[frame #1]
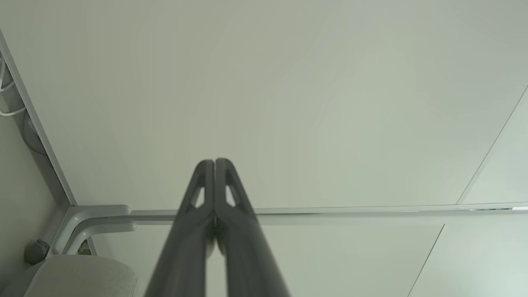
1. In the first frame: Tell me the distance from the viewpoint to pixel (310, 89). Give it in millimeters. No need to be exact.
703
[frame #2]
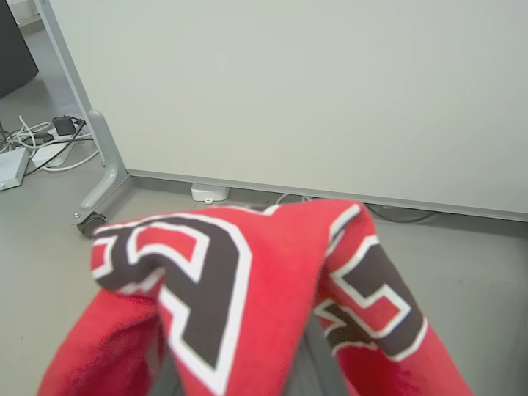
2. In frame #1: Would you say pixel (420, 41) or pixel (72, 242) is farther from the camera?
pixel (72, 242)
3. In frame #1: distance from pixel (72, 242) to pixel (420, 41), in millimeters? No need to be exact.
1069
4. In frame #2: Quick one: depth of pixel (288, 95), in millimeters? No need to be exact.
671
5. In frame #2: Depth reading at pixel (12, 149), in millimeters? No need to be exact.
1204
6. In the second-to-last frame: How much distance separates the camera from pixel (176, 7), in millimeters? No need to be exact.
566
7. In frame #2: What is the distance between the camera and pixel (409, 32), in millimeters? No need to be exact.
550
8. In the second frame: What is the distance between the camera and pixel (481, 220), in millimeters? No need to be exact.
784
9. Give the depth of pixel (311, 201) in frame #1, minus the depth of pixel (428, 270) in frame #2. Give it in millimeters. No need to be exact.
227
